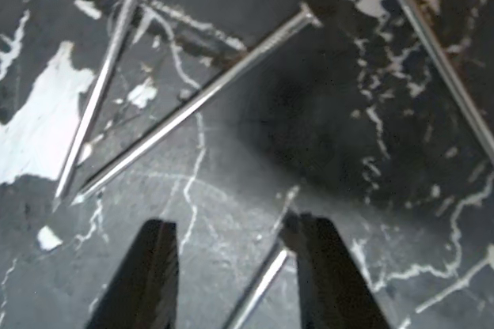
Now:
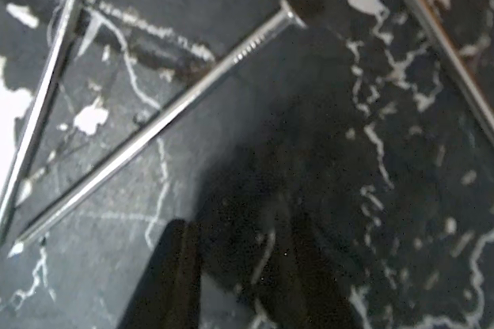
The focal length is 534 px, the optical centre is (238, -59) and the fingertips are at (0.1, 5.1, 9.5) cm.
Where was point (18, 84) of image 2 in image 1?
[83, 65]
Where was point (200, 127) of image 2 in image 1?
[232, 105]
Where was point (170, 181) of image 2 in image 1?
[206, 148]
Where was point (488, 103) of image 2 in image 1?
[468, 92]
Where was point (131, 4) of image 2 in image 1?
[178, 2]
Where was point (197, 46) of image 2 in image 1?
[231, 38]
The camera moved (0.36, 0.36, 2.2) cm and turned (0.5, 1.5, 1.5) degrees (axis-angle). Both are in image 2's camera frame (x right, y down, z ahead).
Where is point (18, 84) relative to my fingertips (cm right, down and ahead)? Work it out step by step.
Match in image 1: (83, 65)
Lens distortion: small
Corrected for the turn = (83, 65) rotated by (-0.5, -1.5, -1.5) degrees = (71, 75)
Parallax in x = 71 − 18 = 53 px
Pixels from centre = 71 − 238 = -167 px
Depth = (focal length × move right − pixels from centre × move ahead) ÷ parallax = (534 × 0.36 − (-167) × 2.2) ÷ 53 = (192.24 − (-367.4)) ÷ 53 = 559.64 ÷ 53 = 10.6 cm
Right of the camera ≈ -4.3 cm
Down from the camera ≈ 2.6 cm
From the fingertips = (right, down, depth) − fingertips = (-4.3, 2.6, 10.6) − (0.1, 5.1, 9.5) = (-4.4, -2.5, 1.1) cm
Would closing now pinch that exact spot? no
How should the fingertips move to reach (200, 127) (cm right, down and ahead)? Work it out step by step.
Match in image 1: (232, 105)
Lens distortion: small
Corrected for the turn = (232, 105) rotated by (-0.5, -1.5, -1.5) degrees = (222, 110)
Parallax in x = 222 − 200 = 22 px
Pixels from centre = 222 − 238 = -16 px
Depth = (focal length × move right − pixels from centre × move ahead) ÷ parallax = (534 × 0.36 − (-16) × 2.2) ÷ 22 = (192.24 − (-35.2)) ÷ 22 = 227.44 ÷ 22 = 10.3 cm
Right of the camera ≈ -0.7 cm
Down from the camera ≈ 3.4 cm
From the fingertips = (right, down, depth) − fingertips = (-0.7, 3.4, 10.3) − (0.1, 5.1, 9.5) = (-0.8, -1.7, 0.8) cm
Would closing now pinch that exact spot? maybe
